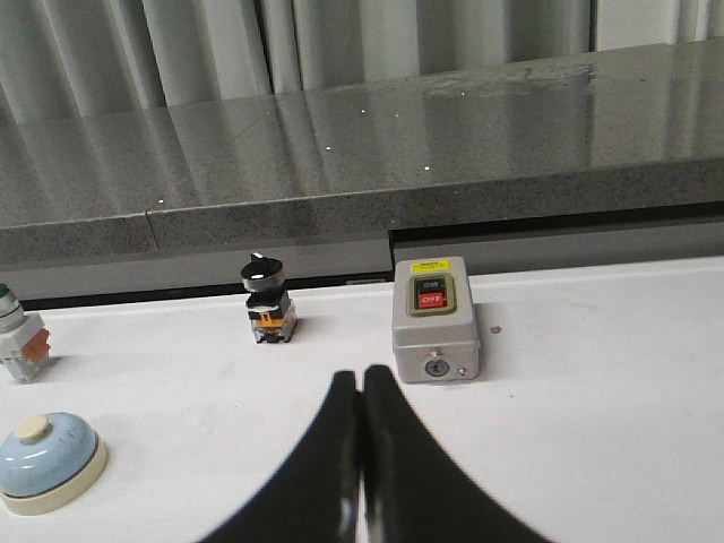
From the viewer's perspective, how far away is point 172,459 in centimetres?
36.7

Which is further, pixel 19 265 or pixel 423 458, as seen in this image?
pixel 19 265

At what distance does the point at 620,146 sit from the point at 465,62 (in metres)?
0.618

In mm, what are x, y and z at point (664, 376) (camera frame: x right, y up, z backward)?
(201, -77, -369)

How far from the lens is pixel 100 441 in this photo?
1.238ft

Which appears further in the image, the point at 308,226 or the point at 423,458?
the point at 308,226

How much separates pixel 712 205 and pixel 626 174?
8.9 centimetres

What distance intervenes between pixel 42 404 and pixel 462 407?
0.325 meters

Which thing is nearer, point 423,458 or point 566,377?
point 423,458

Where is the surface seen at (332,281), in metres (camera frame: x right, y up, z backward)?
(-0.026, -0.022, -0.550)

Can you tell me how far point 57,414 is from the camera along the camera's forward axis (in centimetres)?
37.3

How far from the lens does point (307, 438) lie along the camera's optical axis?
0.085 meters

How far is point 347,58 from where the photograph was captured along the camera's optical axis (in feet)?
3.481

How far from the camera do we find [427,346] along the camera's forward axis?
14.86 inches

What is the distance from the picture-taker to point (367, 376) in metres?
0.108

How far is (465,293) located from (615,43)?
0.790 meters

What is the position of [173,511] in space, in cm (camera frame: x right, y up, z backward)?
(-10.8, -14.8, -32.8)

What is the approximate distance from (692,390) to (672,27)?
809 mm

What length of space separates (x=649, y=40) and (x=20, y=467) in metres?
1.064

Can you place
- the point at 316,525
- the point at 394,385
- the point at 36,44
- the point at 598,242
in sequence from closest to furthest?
1. the point at 316,525
2. the point at 394,385
3. the point at 598,242
4. the point at 36,44

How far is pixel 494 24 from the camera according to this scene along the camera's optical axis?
987 millimetres

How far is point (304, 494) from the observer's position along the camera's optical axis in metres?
0.070

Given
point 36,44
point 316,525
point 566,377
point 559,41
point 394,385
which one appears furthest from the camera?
point 36,44
